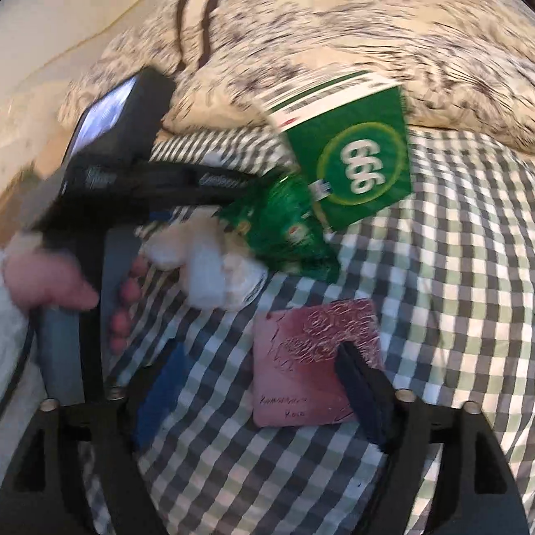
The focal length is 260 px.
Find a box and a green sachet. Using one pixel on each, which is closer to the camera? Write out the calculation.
Box: pixel (340, 119), depth: about 10.6 cm
Green sachet: pixel (276, 218), depth: about 14.3 cm
Compare the depths: 10.6 < 14.3
Closer to the camera: box
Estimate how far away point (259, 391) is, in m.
0.126
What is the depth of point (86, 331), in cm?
10.7
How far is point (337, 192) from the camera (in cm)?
14.4
